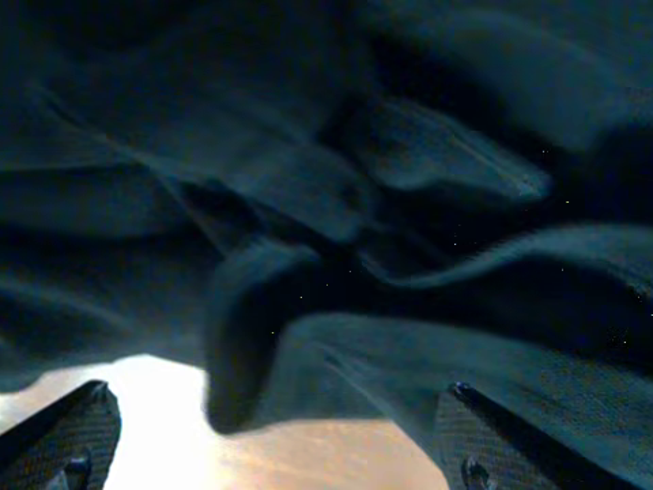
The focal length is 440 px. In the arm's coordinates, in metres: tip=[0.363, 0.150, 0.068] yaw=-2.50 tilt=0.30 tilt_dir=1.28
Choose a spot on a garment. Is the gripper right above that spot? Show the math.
Garment: pixel (351, 202)
Where the gripper would land: (307, 299)
Error right in the picture ≈ 0.008 m
Error up in the picture ≈ 0.027 m
Picture right, in the arm's axes = (cos(yaw), sin(yaw)) = (cos(-2.50), sin(-2.50)) = (-0.801, -0.598)
Picture up, in the arm's axes = (-sin(yaw), cos(yaw)) = (0.598, -0.801)
Move = error right * picture right + error up * picture up = 0.008 * (-0.801, -0.598) + 0.027 * (0.598, -0.801) = (0.010, -0.026) m
New position = tip + move = (0.363, 0.150) + (0.010, -0.026) = (0.373, 0.124) m
Length of the move = sqrt(0.010^2 + (-0.026)^2) = 0.028 m
Lined up (within 0.02 m)? 0.028 >= 0.02, so no
